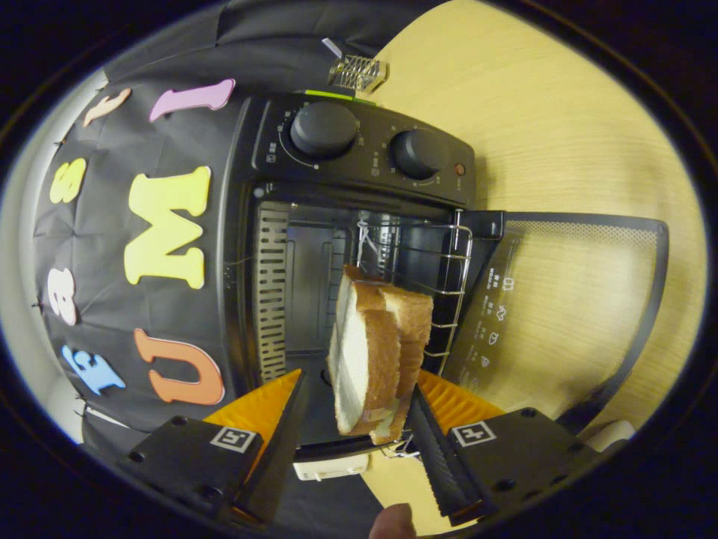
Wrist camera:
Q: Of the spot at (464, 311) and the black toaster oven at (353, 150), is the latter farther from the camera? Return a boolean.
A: False
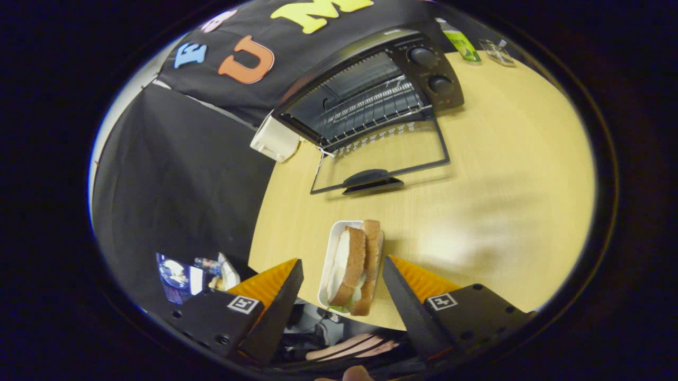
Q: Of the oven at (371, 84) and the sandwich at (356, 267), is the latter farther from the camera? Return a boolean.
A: False
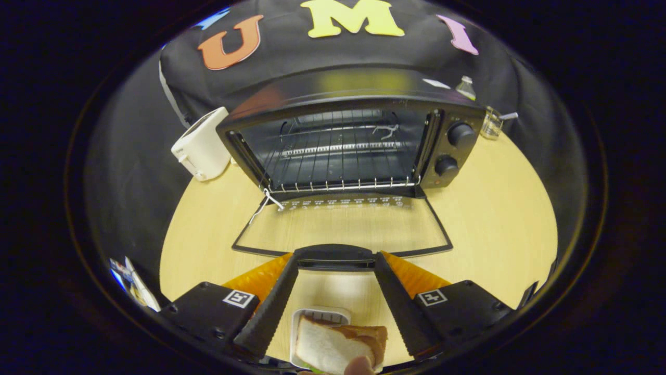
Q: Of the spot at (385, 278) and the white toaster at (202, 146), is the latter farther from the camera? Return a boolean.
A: True
